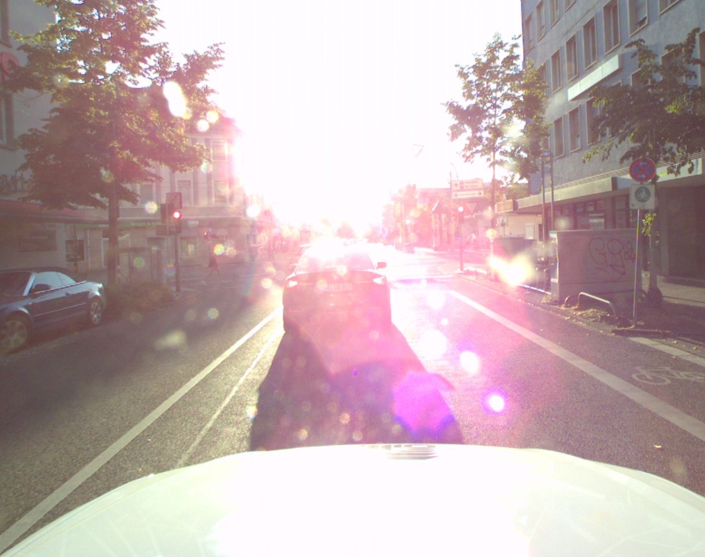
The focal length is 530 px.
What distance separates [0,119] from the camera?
1625 centimetres

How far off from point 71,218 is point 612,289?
48.4 feet

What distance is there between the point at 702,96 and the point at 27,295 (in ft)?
39.0

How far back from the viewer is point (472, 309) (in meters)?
11.5

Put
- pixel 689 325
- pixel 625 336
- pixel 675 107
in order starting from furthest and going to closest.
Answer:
pixel 675 107 → pixel 689 325 → pixel 625 336

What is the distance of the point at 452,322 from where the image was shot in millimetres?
9903

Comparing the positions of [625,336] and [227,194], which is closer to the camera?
[625,336]

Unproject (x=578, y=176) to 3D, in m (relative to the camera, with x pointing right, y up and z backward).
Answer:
(9.47, 4.22, -21.53)

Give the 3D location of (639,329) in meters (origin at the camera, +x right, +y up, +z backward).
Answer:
(4.59, -0.80, -8.32)

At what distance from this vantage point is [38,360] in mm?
8420

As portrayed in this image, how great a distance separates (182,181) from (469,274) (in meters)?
30.6

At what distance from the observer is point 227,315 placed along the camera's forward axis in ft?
40.1

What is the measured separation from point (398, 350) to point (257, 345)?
2.19m

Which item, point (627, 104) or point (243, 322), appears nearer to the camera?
point (627, 104)

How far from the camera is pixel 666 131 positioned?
855 centimetres

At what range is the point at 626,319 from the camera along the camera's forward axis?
918 centimetres

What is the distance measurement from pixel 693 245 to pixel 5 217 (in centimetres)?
1885

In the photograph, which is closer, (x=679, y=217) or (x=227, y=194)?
(x=679, y=217)

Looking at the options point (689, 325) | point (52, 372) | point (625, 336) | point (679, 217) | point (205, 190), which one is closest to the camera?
point (52, 372)

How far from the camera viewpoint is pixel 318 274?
8581 millimetres

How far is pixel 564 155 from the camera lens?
2335cm

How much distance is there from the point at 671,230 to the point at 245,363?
46.9ft

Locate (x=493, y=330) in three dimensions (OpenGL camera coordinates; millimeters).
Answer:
(2360, -839, -8863)
